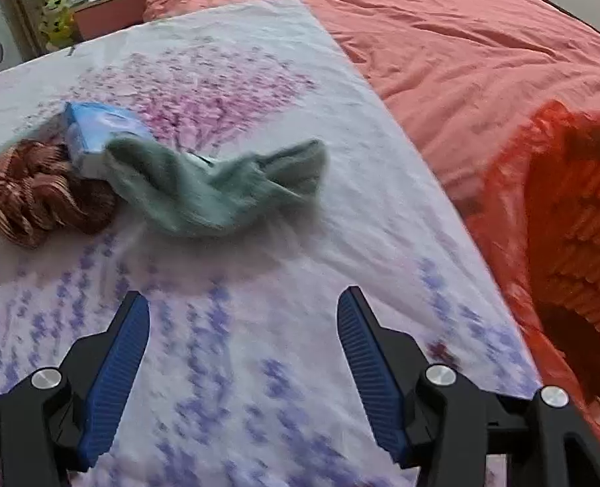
**Estimate the real-world distance between the spot at (308, 308) and the spot at (322, 6).**
Approximately 1.144 metres.

**Tell me how far into the scene the spot at (44, 316) sits, measured from the camera.**
Approximately 0.168 metres.

**So how far away from us is the spot at (308, 308) in this picture?**
Approximately 0.166 metres.

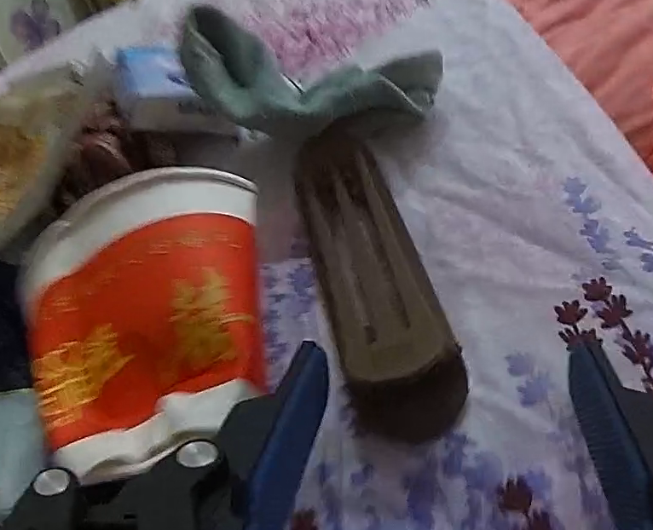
**Estimate the real-world distance between the spot at (54, 403) and the spot at (649, 388).**
Approximately 0.154 metres.

**Tell me how far into the scene the spot at (350, 446) sits, measured from the camera.**
Approximately 0.130 metres.

**So how far away from us is the spot at (54, 403) in this picture?**
Approximately 0.126 metres.

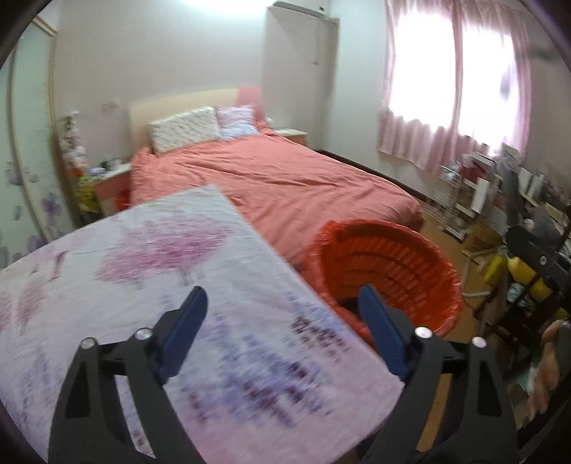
**Estimate the real-world distance between the spot at (442, 159) and the spot at (246, 379).**
Approximately 2.412 metres.

**Tell me how far into the scene the spot at (442, 159) sits, measured from the camera.**
Approximately 1.714 metres.

**So how far away from us is the spot at (406, 81) in this picture?**
Approximately 1.695 metres.

